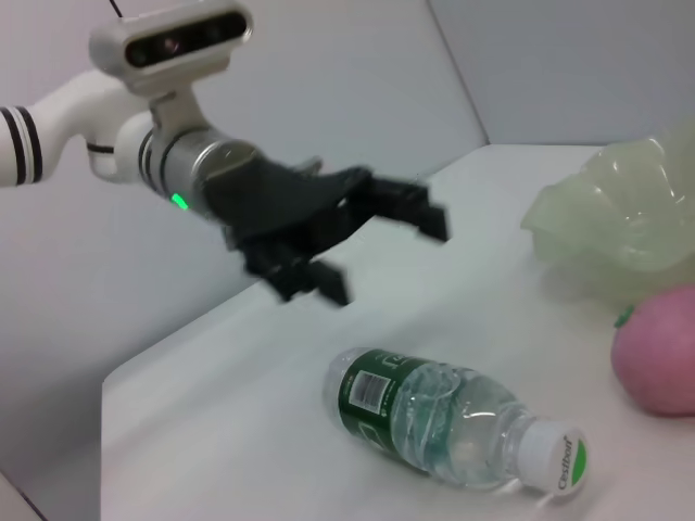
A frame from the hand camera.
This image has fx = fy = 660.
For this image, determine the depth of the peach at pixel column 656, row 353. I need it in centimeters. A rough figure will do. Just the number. 32
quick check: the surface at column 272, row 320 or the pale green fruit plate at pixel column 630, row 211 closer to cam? pale green fruit plate at pixel column 630, row 211
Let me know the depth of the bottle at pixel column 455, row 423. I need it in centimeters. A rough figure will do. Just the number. 34
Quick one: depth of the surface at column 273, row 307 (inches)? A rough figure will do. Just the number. 29
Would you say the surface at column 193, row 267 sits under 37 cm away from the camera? No.
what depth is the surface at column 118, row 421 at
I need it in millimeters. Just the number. 659
